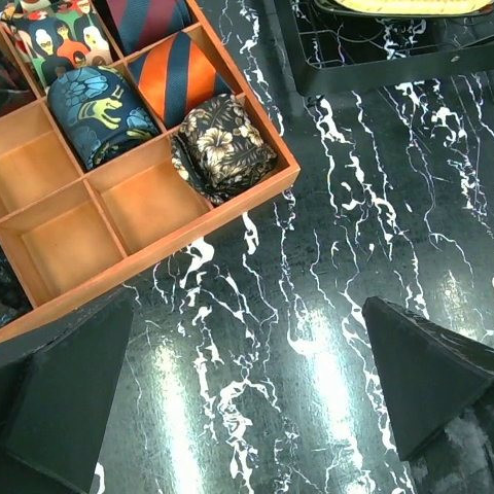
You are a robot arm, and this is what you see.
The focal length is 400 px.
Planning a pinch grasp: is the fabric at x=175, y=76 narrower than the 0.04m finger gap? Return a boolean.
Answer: False
